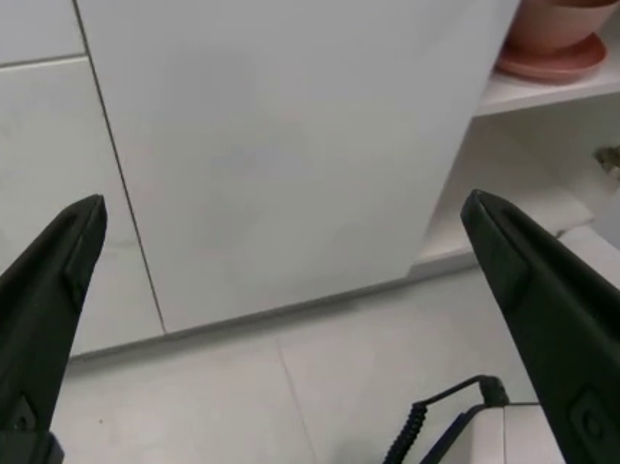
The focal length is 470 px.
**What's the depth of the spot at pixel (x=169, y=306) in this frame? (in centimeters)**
About 60.8 centimeters

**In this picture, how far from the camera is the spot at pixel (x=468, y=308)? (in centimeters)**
About 87.7 centimeters

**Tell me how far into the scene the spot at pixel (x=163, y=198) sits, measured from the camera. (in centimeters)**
About 47.6 centimeters

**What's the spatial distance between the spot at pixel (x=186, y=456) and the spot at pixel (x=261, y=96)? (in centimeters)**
About 50.9 centimeters

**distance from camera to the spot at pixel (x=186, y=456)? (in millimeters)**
About 651 millimeters

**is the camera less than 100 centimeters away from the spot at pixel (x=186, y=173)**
Yep

